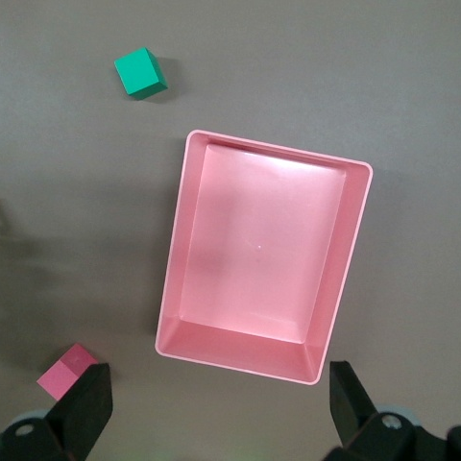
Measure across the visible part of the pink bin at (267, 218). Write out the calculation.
Real size ≈ 24.4 cm
Edges: (172, 241), (345, 275)
Size in the image = √((345 − 172)² + (275 − 241)²) = 176 px
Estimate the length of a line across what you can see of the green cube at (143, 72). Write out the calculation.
Real size ≈ 5.6 cm
Edges: (122, 82), (159, 66)
Size in the image = √((159 − 122)² + (82 − 66)²) = 40 px
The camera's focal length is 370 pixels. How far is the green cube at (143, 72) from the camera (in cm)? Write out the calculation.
Distance from the camera = focal length × real size / size in the image = 370 × 5.6 / 40 = 51.8 cm
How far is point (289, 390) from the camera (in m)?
0.65
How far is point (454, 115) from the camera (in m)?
0.54
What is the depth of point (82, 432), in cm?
12.2
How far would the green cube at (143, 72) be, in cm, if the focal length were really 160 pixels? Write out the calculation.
Distance from the camera = focal length × real size / size in the image = 160 × 5.6 / 40 = 22.4 cm
